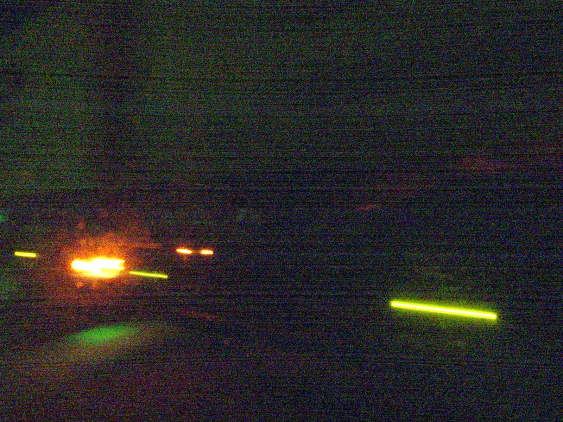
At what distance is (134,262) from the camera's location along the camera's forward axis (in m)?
3.91

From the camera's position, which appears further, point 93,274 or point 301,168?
point 93,274

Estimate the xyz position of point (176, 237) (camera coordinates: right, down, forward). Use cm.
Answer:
(-110, 27, 360)

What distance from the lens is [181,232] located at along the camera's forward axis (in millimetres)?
3643

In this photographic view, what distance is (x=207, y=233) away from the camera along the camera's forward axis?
293 centimetres

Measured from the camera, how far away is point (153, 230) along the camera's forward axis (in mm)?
3147

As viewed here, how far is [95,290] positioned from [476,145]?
14.2 ft

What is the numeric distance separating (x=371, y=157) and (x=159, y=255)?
2.85 meters

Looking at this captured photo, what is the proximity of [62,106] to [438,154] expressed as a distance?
422 centimetres

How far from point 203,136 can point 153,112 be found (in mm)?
596

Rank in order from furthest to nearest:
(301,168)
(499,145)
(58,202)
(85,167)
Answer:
1. (58,202)
2. (85,167)
3. (301,168)
4. (499,145)

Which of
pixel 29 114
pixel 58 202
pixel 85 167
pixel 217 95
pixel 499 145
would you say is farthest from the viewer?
pixel 29 114

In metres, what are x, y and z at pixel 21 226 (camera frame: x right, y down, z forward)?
(-3.60, 0.21, 4.72)

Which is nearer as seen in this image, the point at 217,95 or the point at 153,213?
the point at 217,95

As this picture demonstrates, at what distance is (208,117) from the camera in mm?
2880

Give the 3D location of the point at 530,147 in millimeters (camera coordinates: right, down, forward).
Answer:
(1174, -287, 1655)

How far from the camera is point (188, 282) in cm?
422

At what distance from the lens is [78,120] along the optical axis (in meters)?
3.93

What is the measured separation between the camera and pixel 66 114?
405cm

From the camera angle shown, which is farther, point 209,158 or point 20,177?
point 20,177

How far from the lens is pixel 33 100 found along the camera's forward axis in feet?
14.8

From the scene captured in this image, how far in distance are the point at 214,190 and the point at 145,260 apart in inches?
67.9

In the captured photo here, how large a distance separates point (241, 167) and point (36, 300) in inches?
154
